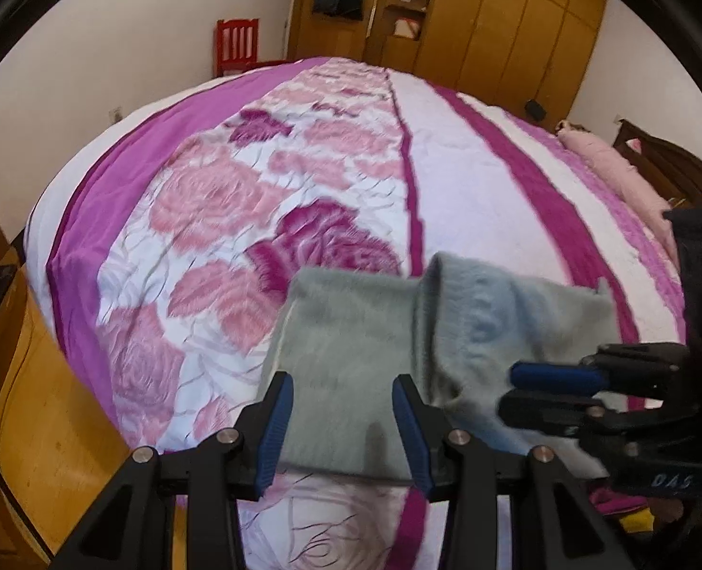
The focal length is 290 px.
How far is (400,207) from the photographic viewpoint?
280 millimetres

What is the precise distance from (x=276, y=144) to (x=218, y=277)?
217 millimetres

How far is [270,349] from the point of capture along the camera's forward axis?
16.8cm

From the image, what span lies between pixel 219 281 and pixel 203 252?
3.2 centimetres

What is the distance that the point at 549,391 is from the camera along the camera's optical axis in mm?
106

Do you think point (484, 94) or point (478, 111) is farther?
point (484, 94)

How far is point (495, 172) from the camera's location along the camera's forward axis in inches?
16.62

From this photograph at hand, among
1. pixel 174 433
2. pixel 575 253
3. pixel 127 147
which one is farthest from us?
pixel 575 253

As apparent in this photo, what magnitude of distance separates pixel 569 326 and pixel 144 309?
0.339 m

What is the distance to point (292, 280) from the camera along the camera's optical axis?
0.204 m

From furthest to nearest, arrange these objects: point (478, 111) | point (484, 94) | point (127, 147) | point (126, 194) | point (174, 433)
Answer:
point (484, 94) → point (478, 111) → point (127, 147) → point (126, 194) → point (174, 433)

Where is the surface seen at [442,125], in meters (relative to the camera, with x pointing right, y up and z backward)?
(0.199, 0.346, -0.539)

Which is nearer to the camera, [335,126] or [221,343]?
[221,343]

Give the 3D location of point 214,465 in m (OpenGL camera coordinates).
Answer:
(-0.034, -0.045, -0.057)

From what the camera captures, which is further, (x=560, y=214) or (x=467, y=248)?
(x=560, y=214)

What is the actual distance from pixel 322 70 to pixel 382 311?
967 mm

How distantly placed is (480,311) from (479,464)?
138mm

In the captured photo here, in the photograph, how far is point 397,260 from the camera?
0.774ft

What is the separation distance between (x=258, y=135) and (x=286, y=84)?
34.2 cm

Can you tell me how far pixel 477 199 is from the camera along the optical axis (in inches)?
13.30

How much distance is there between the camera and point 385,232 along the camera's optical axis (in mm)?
252

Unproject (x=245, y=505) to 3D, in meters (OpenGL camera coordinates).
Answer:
(-0.054, -0.115, -0.113)

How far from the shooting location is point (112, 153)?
0.799ft
